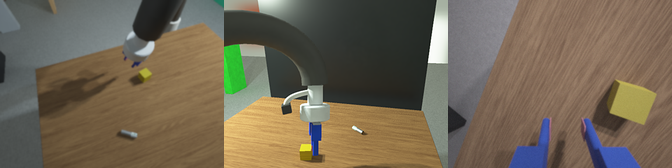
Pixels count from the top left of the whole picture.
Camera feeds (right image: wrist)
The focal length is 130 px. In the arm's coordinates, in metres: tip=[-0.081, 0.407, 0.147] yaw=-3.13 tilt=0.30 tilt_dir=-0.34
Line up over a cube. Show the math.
Cube: at (630, 101)
Where the gripper would land: (574, 105)
Error right in the image ≈ 0.063 m
Error up in the image ≈ 0.022 m
Image right, in the arm's axes = (cos(yaw), sin(yaw)) = (cos(-3.13), sin(-3.13)) = (-1.000, -0.012)
Image up, in the arm's axes = (-sin(yaw), cos(yaw)) = (0.012, -1.000)
Move = error right · image right + error up · image up = 0.063 · (-1.000, -0.012) + 0.022 · (0.012, -1.000) = (-0.063, -0.023) m
Goal = tip + move = (-0.081, 0.407) + (-0.063, -0.023) = (-0.144, 0.384) m
Length of the move = √((-0.063)² + (-0.023)²) = 0.067 m
Lined up before the move (within 0.02 m)? 0.067 ≥ 0.02, so no
